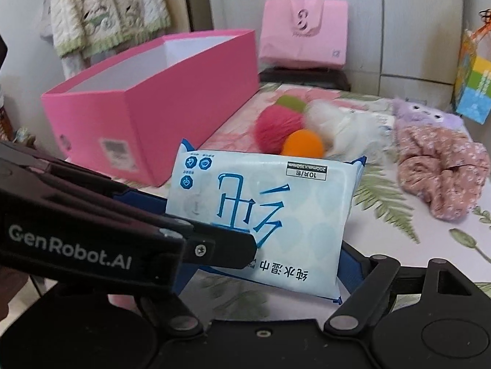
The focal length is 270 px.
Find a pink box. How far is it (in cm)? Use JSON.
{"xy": [121, 119], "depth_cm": 21.5}
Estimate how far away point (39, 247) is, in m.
0.045
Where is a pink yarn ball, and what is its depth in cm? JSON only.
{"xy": [277, 122], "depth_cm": 28.5}
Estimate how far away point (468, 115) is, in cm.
61.2
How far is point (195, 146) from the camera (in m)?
0.316
